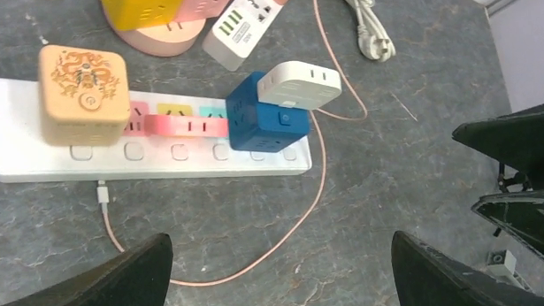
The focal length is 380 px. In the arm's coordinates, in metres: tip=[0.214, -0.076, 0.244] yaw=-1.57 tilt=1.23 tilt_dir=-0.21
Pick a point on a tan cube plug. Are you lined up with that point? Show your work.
Tan cube plug: pixel (84, 90)
Going straight down, the gripper lands at: (142, 277)
Offset right in the image ≈ -0.071 m
Offset up in the image ≈ 0.120 m
Image right, in the arm's axes = (cos(yaw), sin(yaw)) = (cos(-1.57), sin(-1.57)) = (0.001, -1.000)
Image up, in the arm's axes = (-sin(yaw), cos(yaw)) = (1.000, 0.001)
Move = offset right × image right + offset up × image up = -0.071 × (0.001, -1.000) + 0.120 × (1.000, 0.001) = (0.120, 0.071) m
New position = tip + move = (0.214, -0.076) + (0.120, 0.071) = (0.334, -0.005) m
Length of the move = √(0.120² + 0.071²) = 0.139 m
Lined up (within 0.02 m)? 0.139 ≥ 0.02, so no
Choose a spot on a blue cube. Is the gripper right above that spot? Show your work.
Blue cube: pixel (266, 126)
Going straight down, the gripper lands at: (142, 277)
Offset right in the image ≈ 0.077 m
Offset up in the image ≈ 0.131 m
Image right, in the arm's axes = (cos(yaw), sin(yaw)) = (cos(-1.57), sin(-1.57)) = (0.001, -1.000)
Image up, in the arm's axes = (-sin(yaw), cos(yaw)) = (1.000, 0.001)
Move = offset right × image right + offset up × image up = 0.077 × (0.001, -1.000) + 0.131 × (1.000, 0.001) = (0.131, -0.077) m
New position = tip + move = (0.214, -0.076) + (0.131, -0.077) = (0.345, -0.153) m
Length of the move = √(0.131² + (-0.077)²) = 0.152 m
Lined up (within 0.02 m)? 0.152 ≥ 0.02, so no
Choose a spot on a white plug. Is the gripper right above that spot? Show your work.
White plug: pixel (301, 86)
Going straight down, the gripper lands at: (142, 277)
Offset right in the image ≈ 0.083 m
Offset up in the image ≈ 0.149 m
Image right, in the arm's axes = (cos(yaw), sin(yaw)) = (cos(-1.57), sin(-1.57)) = (0.001, -1.000)
Image up, in the arm's axes = (-sin(yaw), cos(yaw)) = (1.000, 0.001)
Move = offset right × image right + offset up × image up = 0.083 × (0.001, -1.000) + 0.149 × (1.000, 0.001) = (0.149, -0.083) m
New position = tip + move = (0.214, -0.076) + (0.149, -0.083) = (0.363, -0.159) m
Length of the move = √(0.149² + (-0.083)²) = 0.171 m
Lined up (within 0.02 m)? 0.171 ≥ 0.02, so no
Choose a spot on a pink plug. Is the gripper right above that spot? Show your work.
Pink plug: pixel (172, 126)
Going straight down, the gripper lands at: (142, 277)
Offset right in the image ≈ -0.006 m (as if seen from straight overhead; perspective puts the point's pixel right of the landing spot)
Offset up in the image ≈ 0.112 m
Image right, in the arm's axes = (cos(yaw), sin(yaw)) = (cos(-1.57), sin(-1.57)) = (0.001, -1.000)
Image up, in the arm's axes = (-sin(yaw), cos(yaw)) = (1.000, 0.001)
Move = offset right × image right + offset up × image up = -0.006 × (0.001, -1.000) + 0.112 × (1.000, 0.001) = (0.112, 0.006) m
New position = tip + move = (0.214, -0.076) + (0.112, 0.006) = (0.326, -0.070) m
Length of the move = √(0.112² + 0.006²) = 0.112 m
Lined up (within 0.02 m)? 0.112 ≥ 0.02, so no
